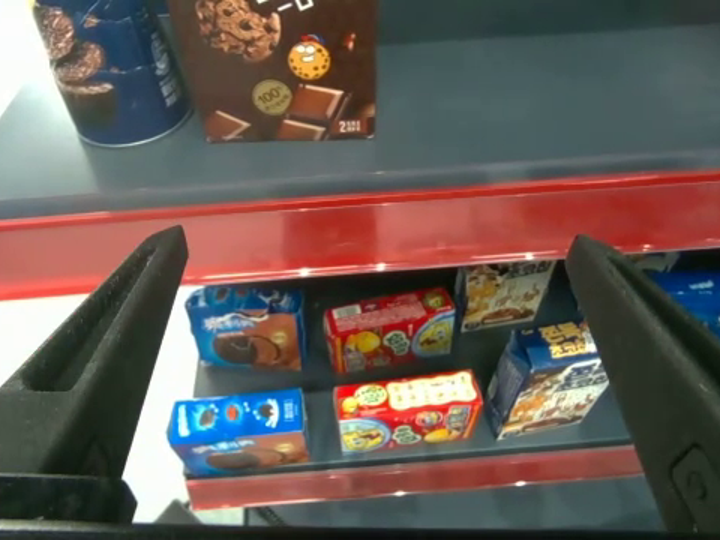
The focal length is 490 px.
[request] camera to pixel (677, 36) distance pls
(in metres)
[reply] 0.328 metres
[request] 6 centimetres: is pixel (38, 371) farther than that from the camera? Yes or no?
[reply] Yes
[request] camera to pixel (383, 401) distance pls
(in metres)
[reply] 0.485 metres
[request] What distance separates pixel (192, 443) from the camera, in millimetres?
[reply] 457 millimetres
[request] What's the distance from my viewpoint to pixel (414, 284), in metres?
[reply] 0.586 metres
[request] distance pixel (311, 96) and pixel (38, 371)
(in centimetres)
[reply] 19.2 centimetres
